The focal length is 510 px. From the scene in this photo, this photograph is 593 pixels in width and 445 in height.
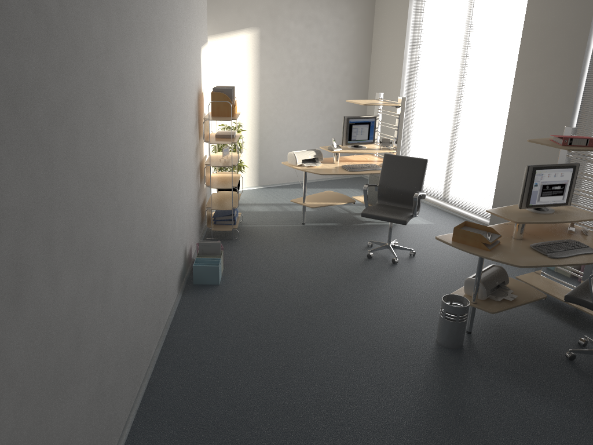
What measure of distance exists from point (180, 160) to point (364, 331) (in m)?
2.18

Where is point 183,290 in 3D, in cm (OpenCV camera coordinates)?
(-104, 62, 473)

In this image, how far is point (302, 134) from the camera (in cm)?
805

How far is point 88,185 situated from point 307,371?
2.05 meters

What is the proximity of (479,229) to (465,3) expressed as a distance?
12.7 feet

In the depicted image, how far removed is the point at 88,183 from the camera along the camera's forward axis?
7.83ft

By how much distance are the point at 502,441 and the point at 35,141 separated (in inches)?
117

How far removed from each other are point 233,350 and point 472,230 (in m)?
2.13

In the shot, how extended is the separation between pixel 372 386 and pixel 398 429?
423 mm

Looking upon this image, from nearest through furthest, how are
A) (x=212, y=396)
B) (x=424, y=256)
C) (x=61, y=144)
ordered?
(x=61, y=144) < (x=212, y=396) < (x=424, y=256)

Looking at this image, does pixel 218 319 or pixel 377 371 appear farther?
pixel 218 319

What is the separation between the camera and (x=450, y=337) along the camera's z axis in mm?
3956

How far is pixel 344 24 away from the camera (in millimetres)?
7807

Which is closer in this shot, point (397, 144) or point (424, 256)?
point (424, 256)

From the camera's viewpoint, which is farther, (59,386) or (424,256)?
(424,256)

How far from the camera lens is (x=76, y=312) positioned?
2275 mm

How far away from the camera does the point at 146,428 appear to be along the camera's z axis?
10.1 feet

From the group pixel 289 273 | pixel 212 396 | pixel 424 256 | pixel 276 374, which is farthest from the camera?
pixel 424 256

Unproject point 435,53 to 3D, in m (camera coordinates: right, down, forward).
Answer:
(1.91, -2.33, 7.06)

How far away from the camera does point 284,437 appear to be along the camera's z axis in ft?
10.00

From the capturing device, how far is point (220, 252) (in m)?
5.06

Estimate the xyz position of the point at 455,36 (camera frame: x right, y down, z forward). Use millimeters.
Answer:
(2076, -2431, 6707)

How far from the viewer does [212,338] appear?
4007 mm
